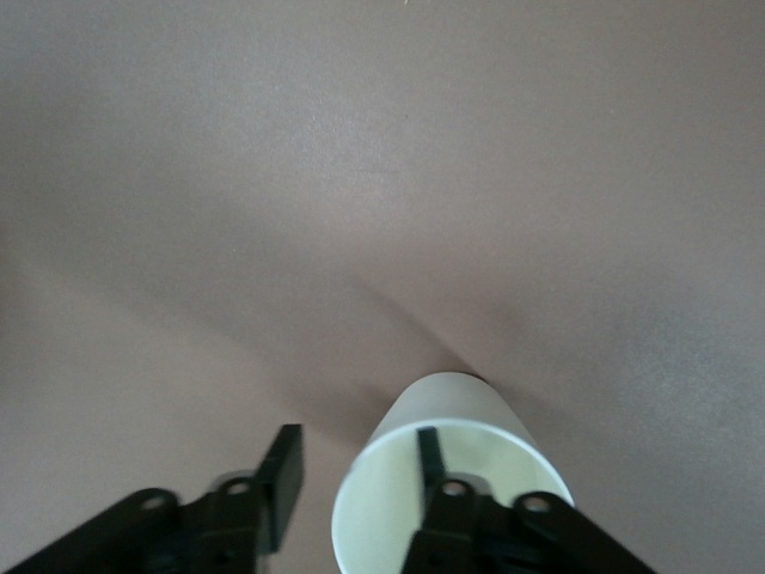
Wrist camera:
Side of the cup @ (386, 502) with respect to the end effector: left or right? Right
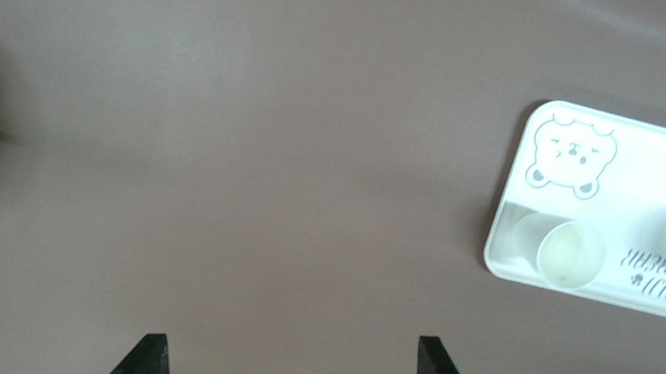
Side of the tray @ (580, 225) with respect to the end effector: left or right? Right
